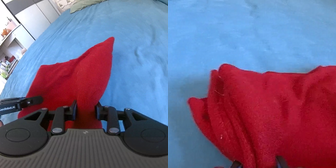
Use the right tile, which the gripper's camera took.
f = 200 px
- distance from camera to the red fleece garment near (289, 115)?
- 19.4 cm, roughly.
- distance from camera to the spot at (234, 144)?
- 15.4 cm, roughly.
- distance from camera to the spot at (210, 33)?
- 34.5 cm, roughly.
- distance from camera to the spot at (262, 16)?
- 44.0 cm, roughly.
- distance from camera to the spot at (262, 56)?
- 32.0 cm, roughly.
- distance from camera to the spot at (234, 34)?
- 35.5 cm, roughly.
